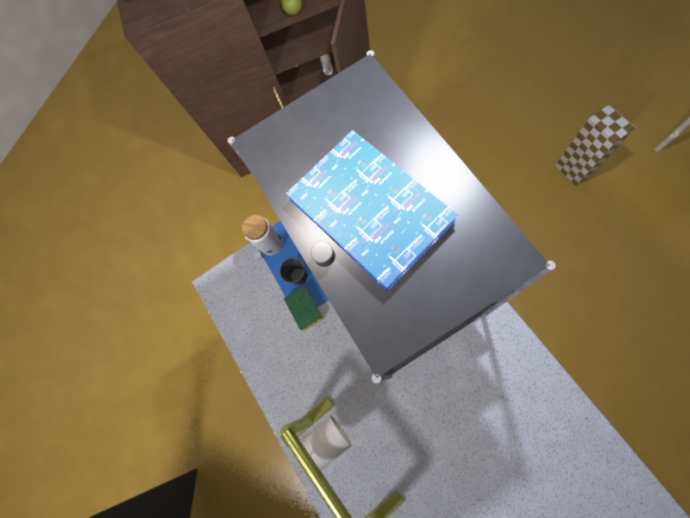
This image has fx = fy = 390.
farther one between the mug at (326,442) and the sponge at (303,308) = the sponge
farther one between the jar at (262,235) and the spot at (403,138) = the jar at (262,235)
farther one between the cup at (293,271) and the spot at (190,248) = the spot at (190,248)
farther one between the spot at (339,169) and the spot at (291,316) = the spot at (291,316)
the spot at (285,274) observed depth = 111 cm
